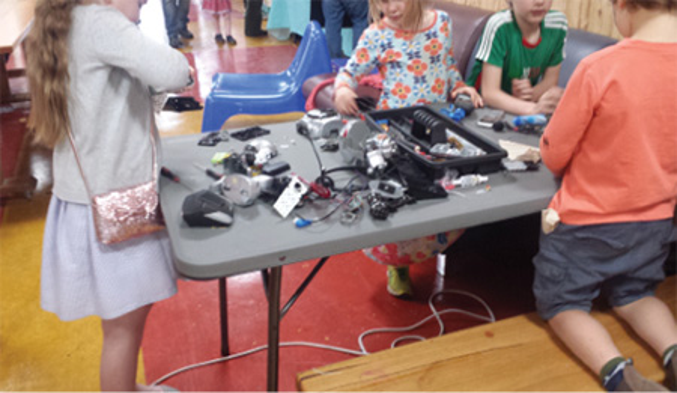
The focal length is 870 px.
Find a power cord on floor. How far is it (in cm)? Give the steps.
Pixel: (360, 338)
Endpoints: (152, 383), (489, 307)
Span in the image = √((489 - 152)² + (383 - 307)²) = 345 px
Physical span ≈ 126.9 cm
Distance from the camera = focal length × physical span / span in the image = 870 × 126.9 / 345 = 320.0 cm
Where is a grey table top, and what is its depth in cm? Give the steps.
Pixel: (328, 234)
Endpoints: (166, 219), (554, 191)
Span in the image = √((554 - 166)² + (219 - 191)²) = 389 px
Physical span ≈ 98.0 cm
Distance from the camera = focal length × physical span / span in the image = 870 × 98.0 / 389 = 219.2 cm
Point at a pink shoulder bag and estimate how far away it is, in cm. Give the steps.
Pixel: (125, 207)
Endpoints: (68, 133), (151, 232)
Span in the image = √((151 - 68)² + (232 - 133)²) = 129 px
Physical span ≈ 33.8 cm
Distance from the camera = focal length × physical span / span in the image = 870 × 33.8 / 129 = 228.0 cm
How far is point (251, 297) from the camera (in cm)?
338.8
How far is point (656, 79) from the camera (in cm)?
223.4
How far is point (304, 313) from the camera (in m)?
3.291
